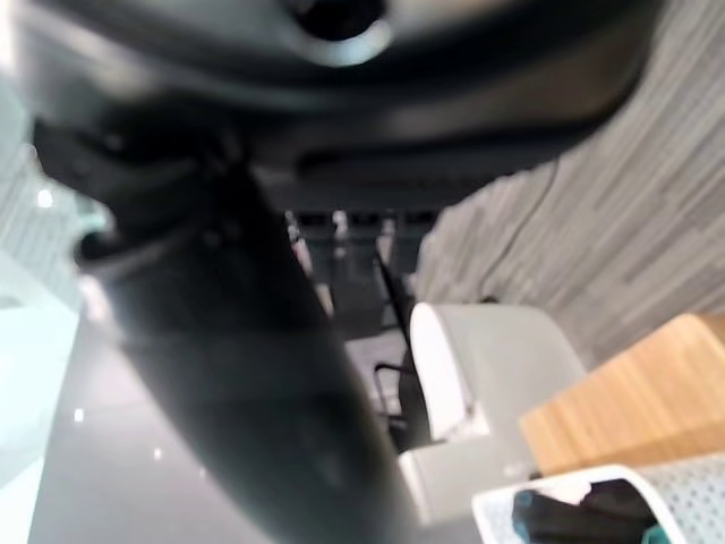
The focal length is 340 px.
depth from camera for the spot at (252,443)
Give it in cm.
8.5 cm
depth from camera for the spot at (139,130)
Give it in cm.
6.3 cm
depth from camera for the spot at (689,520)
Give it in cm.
25.5 cm
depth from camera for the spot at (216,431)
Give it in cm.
8.3 cm
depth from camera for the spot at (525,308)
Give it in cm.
112.5 cm
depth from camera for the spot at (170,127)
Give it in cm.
6.3 cm
